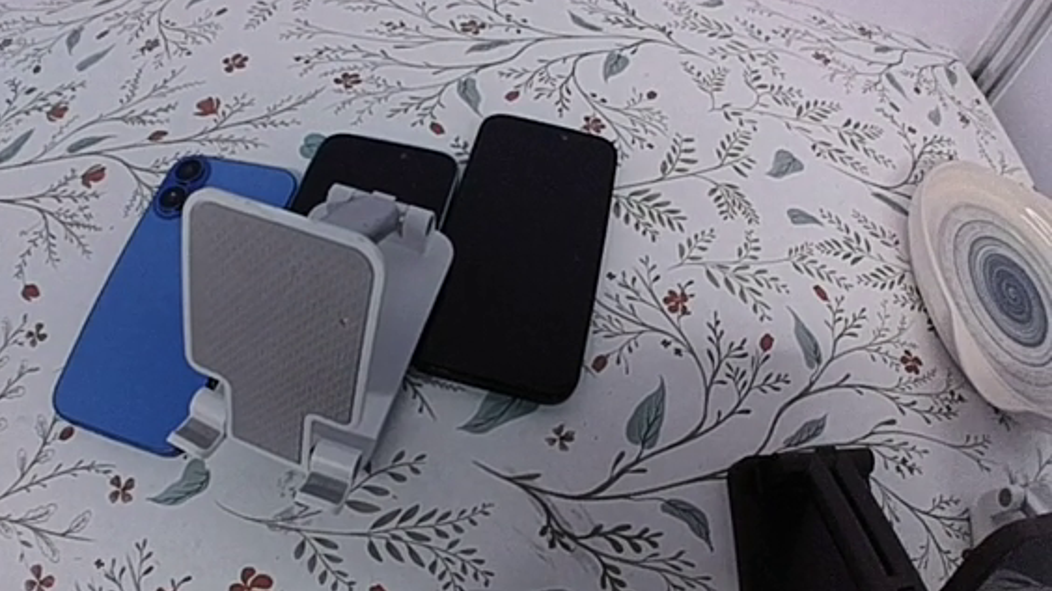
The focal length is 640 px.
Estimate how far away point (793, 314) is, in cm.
28.1
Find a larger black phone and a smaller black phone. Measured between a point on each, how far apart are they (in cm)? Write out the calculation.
Larger black phone: pixel (526, 215), depth ≈ 28.5 cm
Smaller black phone: pixel (415, 176), depth ≈ 28.9 cm
Difference across the image ≈ 5.5 cm
Depth difference = 28.9 − 28.5 = 0.4 cm
Distance = √(difference across the image² + depth difference²) = √(5.5² + 0.4²) = 5.5 cm
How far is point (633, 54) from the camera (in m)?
0.360
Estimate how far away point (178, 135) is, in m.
0.311
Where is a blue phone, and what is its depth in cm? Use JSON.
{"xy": [129, 383], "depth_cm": 24.1}
